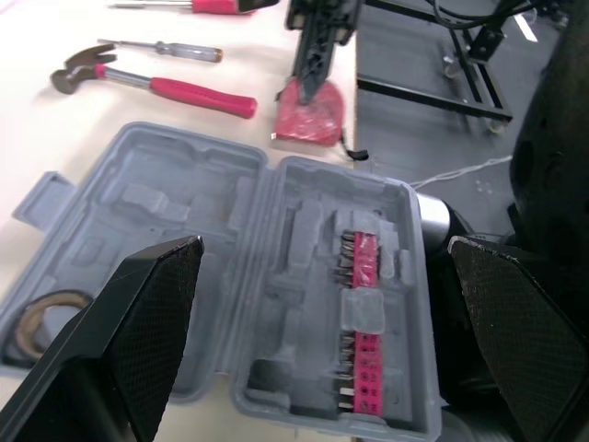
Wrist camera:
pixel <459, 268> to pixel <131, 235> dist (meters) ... 0.22
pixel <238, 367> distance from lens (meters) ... 0.20
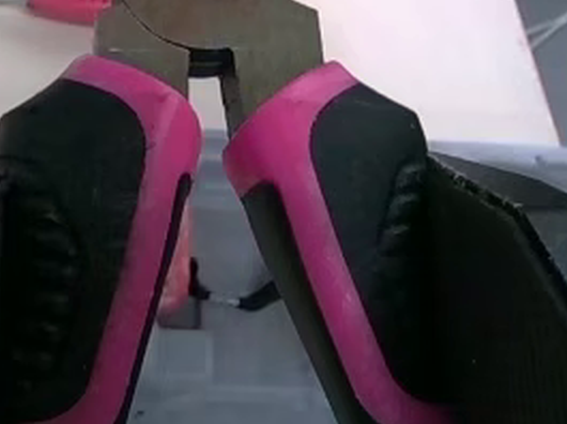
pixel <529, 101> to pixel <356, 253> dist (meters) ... 0.28
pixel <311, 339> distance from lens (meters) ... 0.09
